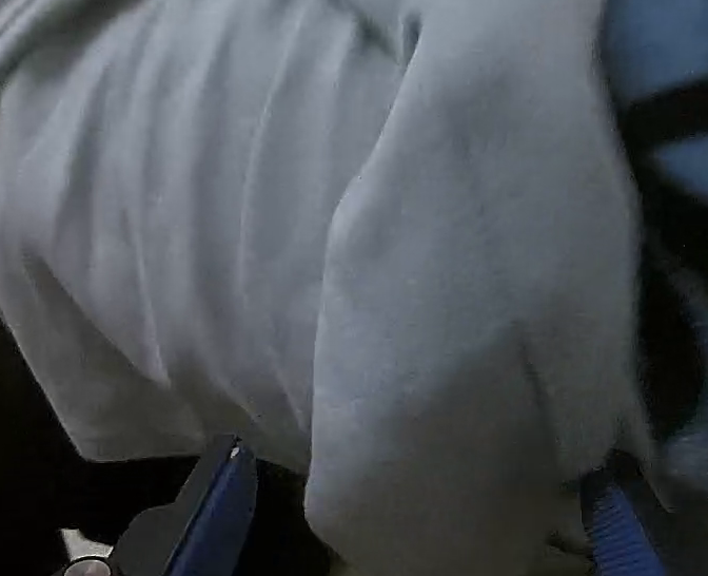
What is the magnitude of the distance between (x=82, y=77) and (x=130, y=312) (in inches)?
2.45

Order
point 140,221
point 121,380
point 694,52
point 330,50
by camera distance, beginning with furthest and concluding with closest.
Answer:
1. point 121,380
2. point 140,221
3. point 330,50
4. point 694,52

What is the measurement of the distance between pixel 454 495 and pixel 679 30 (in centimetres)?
8.2

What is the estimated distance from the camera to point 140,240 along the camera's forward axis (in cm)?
14.2

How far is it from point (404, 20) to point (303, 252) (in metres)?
0.04

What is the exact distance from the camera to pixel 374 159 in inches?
3.64

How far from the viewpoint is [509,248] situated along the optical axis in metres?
0.09

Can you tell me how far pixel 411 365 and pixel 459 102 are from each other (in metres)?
0.04

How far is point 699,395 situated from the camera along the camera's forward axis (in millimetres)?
85

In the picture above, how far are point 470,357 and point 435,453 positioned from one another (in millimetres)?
17

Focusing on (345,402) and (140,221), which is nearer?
(345,402)

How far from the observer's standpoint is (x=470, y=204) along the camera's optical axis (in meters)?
0.09

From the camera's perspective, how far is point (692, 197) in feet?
0.27

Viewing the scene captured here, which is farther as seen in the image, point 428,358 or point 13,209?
point 13,209

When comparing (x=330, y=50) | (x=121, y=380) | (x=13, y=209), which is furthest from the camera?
(x=121, y=380)

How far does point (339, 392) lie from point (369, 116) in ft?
0.15

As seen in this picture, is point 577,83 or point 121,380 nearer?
point 577,83

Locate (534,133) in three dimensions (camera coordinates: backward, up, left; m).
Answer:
(-0.084, 0.021, -0.024)

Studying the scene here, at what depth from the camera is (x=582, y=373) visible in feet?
0.29

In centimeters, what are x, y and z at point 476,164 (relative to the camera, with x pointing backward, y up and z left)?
(-8.7, 1.7, -1.7)

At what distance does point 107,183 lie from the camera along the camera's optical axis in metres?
0.15

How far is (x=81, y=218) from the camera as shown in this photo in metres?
0.15

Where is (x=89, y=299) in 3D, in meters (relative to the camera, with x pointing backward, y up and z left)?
(-0.159, -0.003, 0.069)
